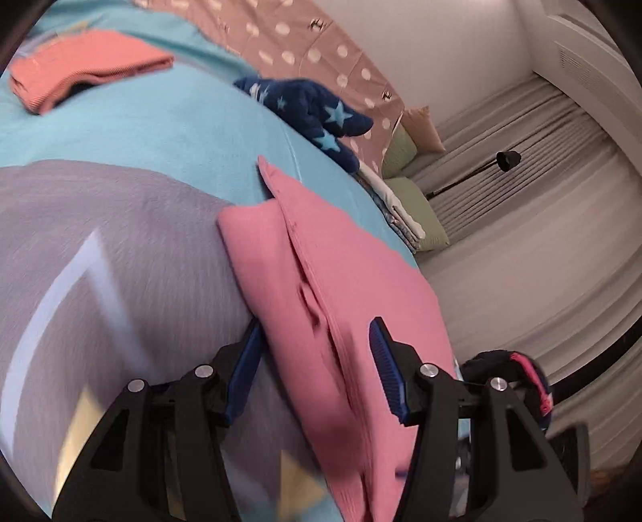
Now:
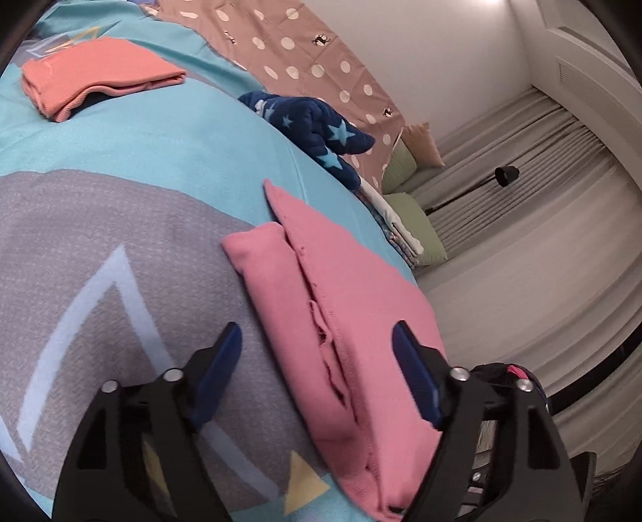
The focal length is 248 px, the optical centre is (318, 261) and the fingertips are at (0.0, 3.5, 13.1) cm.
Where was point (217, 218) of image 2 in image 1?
[200, 199]
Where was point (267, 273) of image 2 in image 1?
[258, 252]
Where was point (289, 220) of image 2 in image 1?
[282, 199]
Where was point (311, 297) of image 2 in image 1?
[303, 279]
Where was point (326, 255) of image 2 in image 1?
[322, 238]
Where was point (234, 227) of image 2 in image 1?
[218, 208]
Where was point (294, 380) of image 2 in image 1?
[287, 372]
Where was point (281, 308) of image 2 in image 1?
[271, 289]
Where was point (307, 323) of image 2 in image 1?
[300, 307]
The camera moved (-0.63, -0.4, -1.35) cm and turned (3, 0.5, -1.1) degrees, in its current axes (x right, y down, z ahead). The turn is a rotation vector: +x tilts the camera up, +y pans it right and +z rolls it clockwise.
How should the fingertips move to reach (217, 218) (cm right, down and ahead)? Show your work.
In image 1: (200, 199)
Lens distortion: too large to triangulate
Estimated depth ≈ 14.5 cm
Right of the camera ≈ -6.4 cm
Down from the camera ≈ -2.7 cm
Offset = (right, down, depth) - fingertips = (-6.4, -2.7, 14.5) - (0.0, 3.5, 13.1) = (-6.4, -6.2, 1.4) cm
Between the fingers? no
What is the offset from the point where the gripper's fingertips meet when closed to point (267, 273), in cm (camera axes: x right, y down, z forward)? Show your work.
In image 1: (258, 252)
Lens distortion: too large to triangulate
Estimated depth ≈ 13.4 cm
Right of the camera = (x - centre x) × depth / focal length = (267 - 318) × 13.4 / 248 = -2.8 cm
Down from the camera = (y - centre y) × depth / focal length = (273 - 261) × 13.4 / 248 = 0.6 cm
Offset = (right, down, depth) - fingertips = (-2.8, 0.6, 13.4) - (0.0, 3.5, 13.1) = (-2.8, -2.9, 0.3) cm
Between the fingers? no
